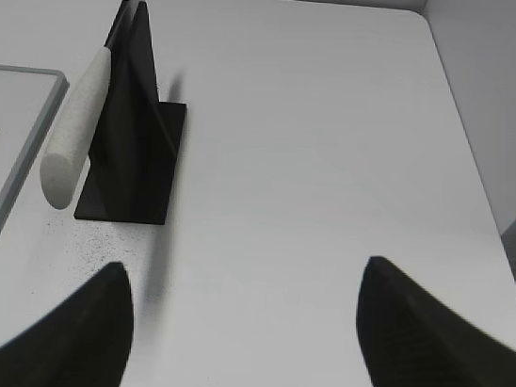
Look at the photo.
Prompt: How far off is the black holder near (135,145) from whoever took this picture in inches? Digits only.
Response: 15.8

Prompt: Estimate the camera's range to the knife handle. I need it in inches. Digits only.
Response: 10.2

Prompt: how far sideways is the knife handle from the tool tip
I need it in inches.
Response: left 3.9

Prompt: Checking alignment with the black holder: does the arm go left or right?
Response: left

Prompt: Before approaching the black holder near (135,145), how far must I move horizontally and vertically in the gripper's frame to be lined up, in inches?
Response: left 3.7 and down 1.9

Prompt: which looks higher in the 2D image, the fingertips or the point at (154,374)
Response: the fingertips

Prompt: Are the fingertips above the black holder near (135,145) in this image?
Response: no

